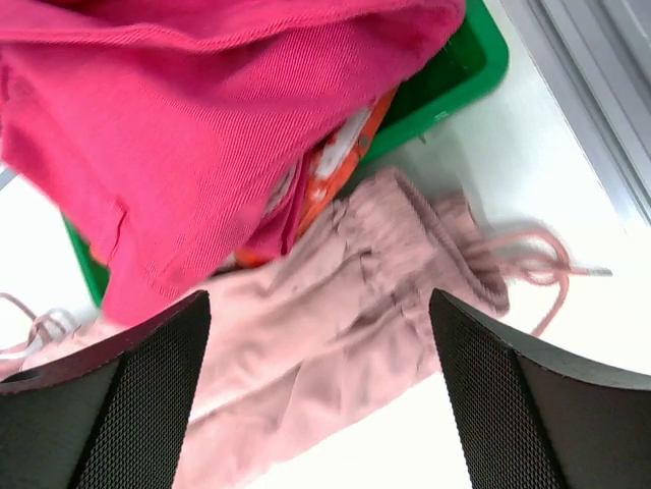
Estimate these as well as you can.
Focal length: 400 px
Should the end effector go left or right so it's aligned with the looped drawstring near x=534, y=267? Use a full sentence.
Relative to the gripper, the looped drawstring near x=534, y=267 is on the right.

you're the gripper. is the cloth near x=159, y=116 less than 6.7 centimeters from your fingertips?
Nope.

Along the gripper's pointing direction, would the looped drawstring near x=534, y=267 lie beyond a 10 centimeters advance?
Nope.

